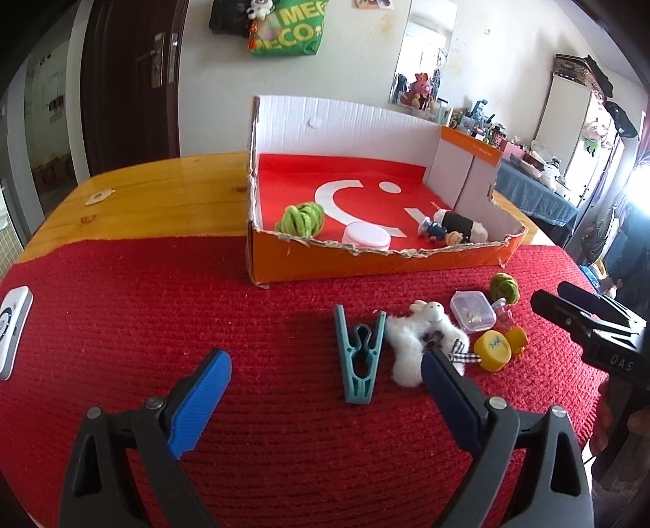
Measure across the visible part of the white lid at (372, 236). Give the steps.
True size ≈ 3.9 cm
Edge pixels: (344, 230), (391, 240)
Size in the image = √((391 − 344)² + (240 − 230)²) = 48 px
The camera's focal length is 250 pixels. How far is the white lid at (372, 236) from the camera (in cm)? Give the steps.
Distance from the camera = focal length × true size ÷ size in the image = 250 × 3.9 ÷ 48 = 20.3 cm
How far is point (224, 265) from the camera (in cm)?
17.7
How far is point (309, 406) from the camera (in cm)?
11.7
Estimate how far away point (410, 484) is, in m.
0.090
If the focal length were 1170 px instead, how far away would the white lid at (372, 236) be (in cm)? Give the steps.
Distance from the camera = focal length × true size ÷ size in the image = 1170 × 3.9 ÷ 48 = 95.1 cm
